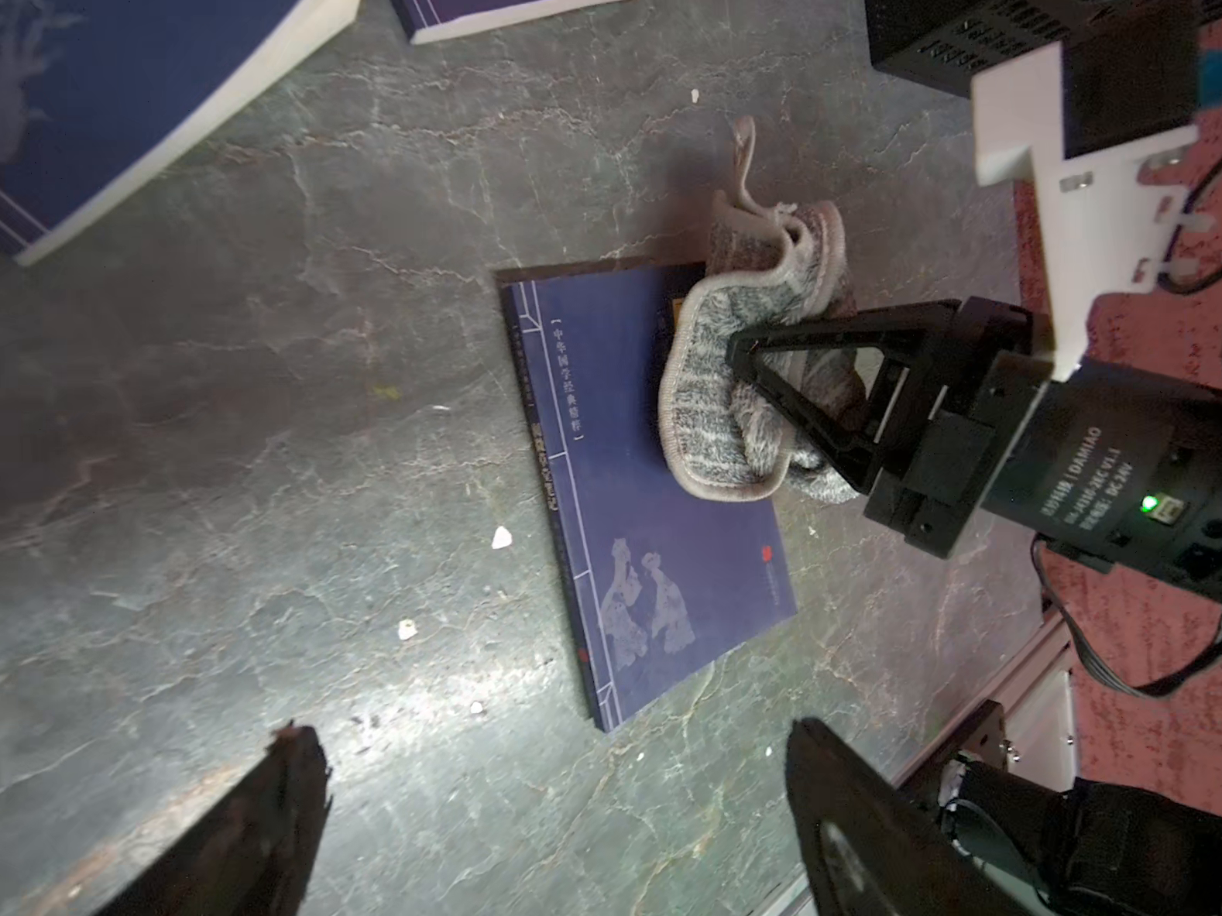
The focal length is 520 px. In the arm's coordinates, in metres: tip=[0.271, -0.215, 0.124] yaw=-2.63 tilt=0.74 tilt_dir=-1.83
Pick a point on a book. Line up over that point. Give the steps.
Book: pixel (657, 515)
Going straight down, the gripper lands at: (389, 611)
Gap right in the image ≈ 0.122 m
Gap up in the image ≈ 0.029 m
Image right, in the arm's axes = (cos(yaw), sin(yaw)) = (cos(-2.63), sin(-2.63)) = (-0.872, -0.490)
Image up, in the arm's axes = (-sin(yaw), cos(yaw)) = (0.490, -0.872)
Move = gap right × image right + gap up × image up = 0.122 × (-0.872, -0.490) + 0.029 × (0.490, -0.872) = (-0.092, -0.085) m
Goal = tip + move = (0.271, -0.215) + (-0.092, -0.085) = (0.179, -0.300) m
Length of the move = √((-0.092)² + (-0.085)²) = 0.125 m
Lined up before moving (within 0.02 m)? 0.125 ≥ 0.02, so no
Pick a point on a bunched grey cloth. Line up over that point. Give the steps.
Bunched grey cloth: pixel (705, 403)
Going straight down, the gripper lands at: (389, 611)
Gap right in the image ≈ 0.128 m
Gap up in the image ≈ 0.077 m
Image right, in the arm's axes = (cos(yaw), sin(yaw)) = (cos(-2.63), sin(-2.63)) = (-0.872, -0.490)
Image up, in the arm's axes = (-sin(yaw), cos(yaw)) = (0.490, -0.872)
Move = gap right × image right + gap up × image up = 0.128 × (-0.872, -0.490) + 0.077 × (0.490, -0.872) = (-0.074, -0.130) m
Goal = tip + move = (0.271, -0.215) + (-0.074, -0.130) = (0.197, -0.345) m
Length of the move = √((-0.074)² + (-0.130)²) = 0.150 m
Lined up before moving (within 0.02 m)? 0.150 ≥ 0.02, so no
